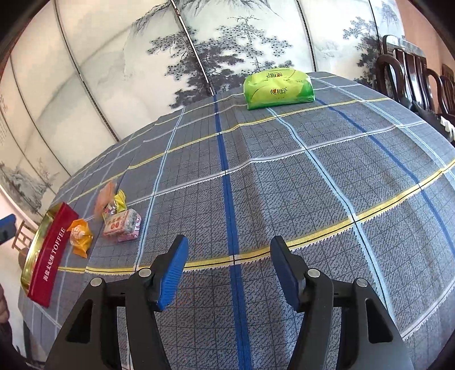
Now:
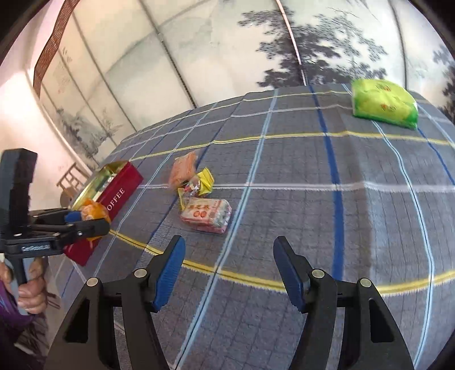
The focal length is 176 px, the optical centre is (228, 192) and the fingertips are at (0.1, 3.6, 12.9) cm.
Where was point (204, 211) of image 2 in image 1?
[118, 222]
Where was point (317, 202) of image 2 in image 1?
[208, 190]
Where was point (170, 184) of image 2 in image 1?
[96, 212]
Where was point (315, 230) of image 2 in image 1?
[207, 212]
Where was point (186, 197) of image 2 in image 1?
[108, 218]
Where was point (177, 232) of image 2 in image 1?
[106, 249]
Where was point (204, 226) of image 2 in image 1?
[121, 235]
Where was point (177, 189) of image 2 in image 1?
[101, 214]
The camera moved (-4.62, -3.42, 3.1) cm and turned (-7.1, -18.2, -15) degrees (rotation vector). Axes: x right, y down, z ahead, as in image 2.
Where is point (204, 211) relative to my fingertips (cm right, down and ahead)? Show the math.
Same point in image 1: (118, 222)
Lens distortion: noticeable, but triangulation still works here
Corrected for the turn = (118, 222) rotated by (7.1, 18.2, 15) degrees = (184, 179)
Disparity in y = 179 - 211 = -32 px
Pixels from centre = 179 - 192 = -13 px
Depth = (focal length × move down - pixels from centre × move ahead) / disparity = (176 × (-3.42) - (-13) × 3.1) / (-32) = (-601.92 - (-40.3)) / (-32) = -561.62 / (-32) = 17.6 cm
Right of the camera = (x - centre x) × depth / focal length = (204 - 228) × 17.6 / 176 = -2.4 cm
Down from the camera = (y - centre y) × depth / focal length = (211 - 192) × 17.6 / 176 = 1.9 cm
From the fingertips = (right, down, depth) - fingertips = (-2.4, 1.9, 17.6) - (0.1, 3.6, 12.9) = (-2.5, -1.7, 4.7) cm
Between the fingers? no
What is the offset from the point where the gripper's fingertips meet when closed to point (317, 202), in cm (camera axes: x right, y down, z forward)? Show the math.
Same point in image 1: (208, 190)
Lens distortion: too large to triangulate
Depth ≈ 16.0 cm
Right of the camera ≈ 8.9 cm
Down from the camera ≈ 1.0 cm
From the fingertips = (right, down, depth) - fingertips = (8.9, 1.0, 16.0) - (0.1, 3.6, 12.9) = (8.8, -2.6, 3.1) cm
Between the fingers? no
